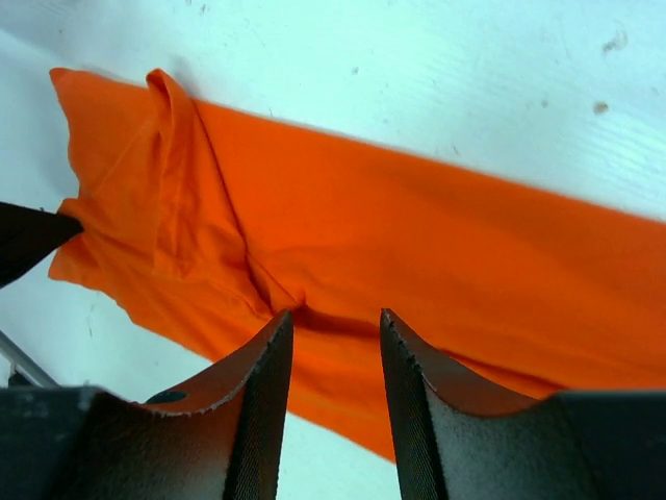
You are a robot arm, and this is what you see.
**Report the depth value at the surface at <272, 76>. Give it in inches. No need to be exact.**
Looks like 10in.

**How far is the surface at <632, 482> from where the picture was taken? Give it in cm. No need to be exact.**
Around 3cm.

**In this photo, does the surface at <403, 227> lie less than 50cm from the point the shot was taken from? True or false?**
true

